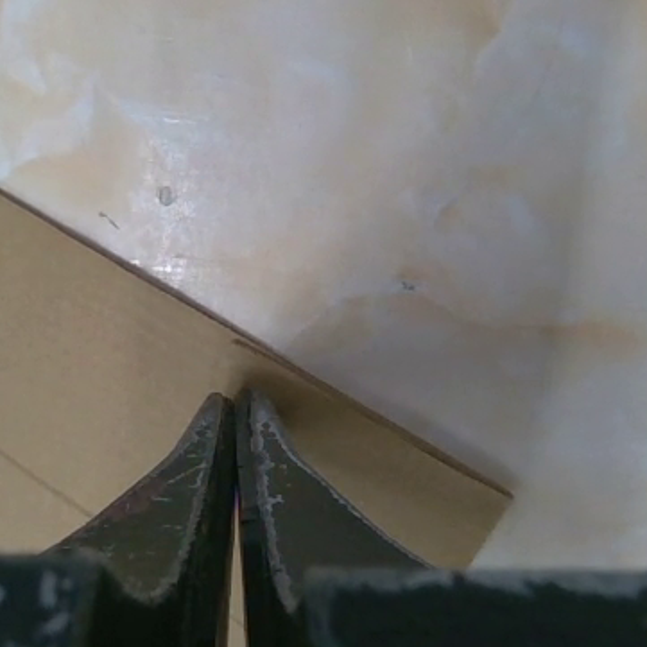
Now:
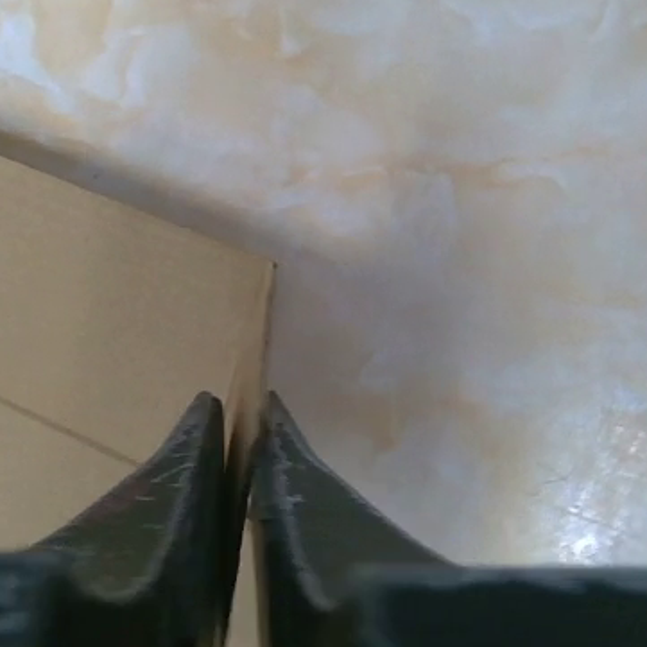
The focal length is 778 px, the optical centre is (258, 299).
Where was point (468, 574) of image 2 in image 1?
on the gripper
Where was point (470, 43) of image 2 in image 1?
out of view
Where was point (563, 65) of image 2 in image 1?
out of view
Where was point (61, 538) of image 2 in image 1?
on the gripper
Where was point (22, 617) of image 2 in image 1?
on the gripper
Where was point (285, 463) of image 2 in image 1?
on the gripper
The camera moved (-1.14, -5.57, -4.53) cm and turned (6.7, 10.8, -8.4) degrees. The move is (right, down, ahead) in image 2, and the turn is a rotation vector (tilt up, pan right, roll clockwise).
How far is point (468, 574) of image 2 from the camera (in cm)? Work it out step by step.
Same point in image 1: it moves with the camera, so can't triangulate
Depth by eye ≈ 3.4 cm
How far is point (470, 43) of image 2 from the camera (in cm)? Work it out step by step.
Same point in image 1: out of view, so can't triangulate
Depth by eye ≈ 16.1 cm
